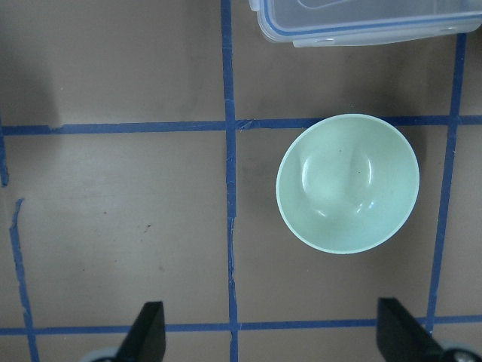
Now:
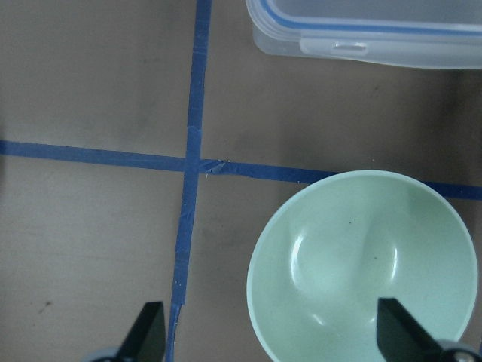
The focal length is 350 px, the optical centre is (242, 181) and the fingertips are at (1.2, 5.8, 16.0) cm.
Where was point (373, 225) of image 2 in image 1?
[355, 150]
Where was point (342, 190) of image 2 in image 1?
[331, 129]
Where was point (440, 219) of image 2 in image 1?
[393, 141]
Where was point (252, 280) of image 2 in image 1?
[279, 191]
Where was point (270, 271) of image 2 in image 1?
[290, 186]
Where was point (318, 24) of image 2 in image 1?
[303, 31]
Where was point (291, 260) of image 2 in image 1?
[303, 179]
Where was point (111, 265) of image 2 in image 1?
[186, 197]
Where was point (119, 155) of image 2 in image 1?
[182, 124]
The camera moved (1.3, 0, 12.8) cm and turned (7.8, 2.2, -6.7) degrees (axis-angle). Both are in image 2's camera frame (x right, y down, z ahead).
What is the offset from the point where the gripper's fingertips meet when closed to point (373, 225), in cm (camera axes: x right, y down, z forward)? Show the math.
In image 1: (355, 150)
Lens distortion: small
Corrected for the turn = (355, 150) rotated by (-7.8, -2.2, 6.7) degrees = (340, 210)
Shift in x = 340 - 373 = -33 px
Pixels from centre = 340 - 242 = 98 px
Depth = (focal length * move right - pixels from centre * move ahead) / shift = (350 * 1.3 - 98 * 12.8) / (-33) = (455 - 1254.4) / (-33) = -799.4 / (-33) = 24.2 cm
Right of the camera = (x - centre x) * depth / focal length = (373 - 242) * 24.2 / 350 = 9.1 cm
Down from the camera = (y - centre y) * depth / focal length = (225 - 181) * 24.2 / 350 = 3.0 cm
Offset = (right, down, depth) - fingertips = (9.1, 3.0, 24.2) - (1.2, 5.8, 16.0) = (7.9, -2.8, 8.2) cm
Between the fingers? no
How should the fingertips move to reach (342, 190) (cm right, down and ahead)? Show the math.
In image 1: (331, 129)
Lens distortion: small
Corrected for the turn = (331, 129) rotated by (-7.8, -2.2, 6.7) degrees = (319, 187)
Shift in x = 319 - 342 = -23 px
Pixels from centre = 319 - 242 = 77 px
Depth = (focal length * move right - pixels from centre * move ahead) / shift = (350 * 1.3 - 77 * 12.8) / (-23) = (455 - 985.6) / (-23) = -530.6 / (-23) = 23.1 cm
Right of the camera = (x - centre x) * depth / focal length = (342 - 242) * 23.1 / 350 = 6.6 cm
Down from the camera = (y - centre y) * depth / focal length = (190 - 181) * 23.1 / 350 = 0.6 cm
Offset = (right, down, depth) - fingertips = (6.6, 0.6, 23.1) - (1.2, 5.8, 16.0) = (5.4, -5.2, 7.1) cm
Between the fingers? no
